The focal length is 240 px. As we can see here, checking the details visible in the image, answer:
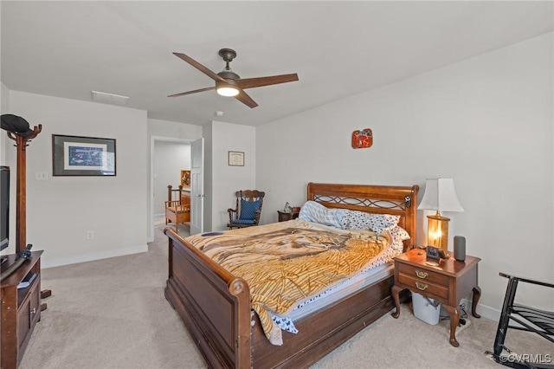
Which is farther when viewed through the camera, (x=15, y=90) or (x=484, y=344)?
(x=15, y=90)

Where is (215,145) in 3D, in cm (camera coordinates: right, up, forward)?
(-128, 81, 513)

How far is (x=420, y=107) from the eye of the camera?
2828 mm

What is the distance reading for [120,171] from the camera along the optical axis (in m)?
4.18

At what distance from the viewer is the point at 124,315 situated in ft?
7.82

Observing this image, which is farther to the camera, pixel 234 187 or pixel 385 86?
pixel 234 187

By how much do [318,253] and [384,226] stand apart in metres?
1.03

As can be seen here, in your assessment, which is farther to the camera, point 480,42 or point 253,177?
point 253,177

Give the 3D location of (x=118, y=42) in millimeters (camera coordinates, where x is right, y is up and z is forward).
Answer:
(-1390, 1246, 2143)

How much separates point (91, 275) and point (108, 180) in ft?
4.98

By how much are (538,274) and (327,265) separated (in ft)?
6.14

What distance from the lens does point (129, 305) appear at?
2.58m

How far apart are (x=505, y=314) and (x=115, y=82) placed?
176 inches

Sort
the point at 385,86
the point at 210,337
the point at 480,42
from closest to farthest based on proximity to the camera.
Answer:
the point at 210,337 < the point at 480,42 < the point at 385,86

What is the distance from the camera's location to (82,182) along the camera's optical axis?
3895 millimetres

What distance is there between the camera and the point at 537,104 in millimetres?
2115

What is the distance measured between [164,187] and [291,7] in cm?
770

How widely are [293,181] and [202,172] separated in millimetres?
1777

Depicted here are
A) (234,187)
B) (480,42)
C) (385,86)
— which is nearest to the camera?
(480,42)

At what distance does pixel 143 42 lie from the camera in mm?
2135

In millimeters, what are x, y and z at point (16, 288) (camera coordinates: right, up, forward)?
(-1768, -709, 1664)

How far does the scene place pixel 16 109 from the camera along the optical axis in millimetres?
3391

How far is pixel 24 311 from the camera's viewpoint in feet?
6.17
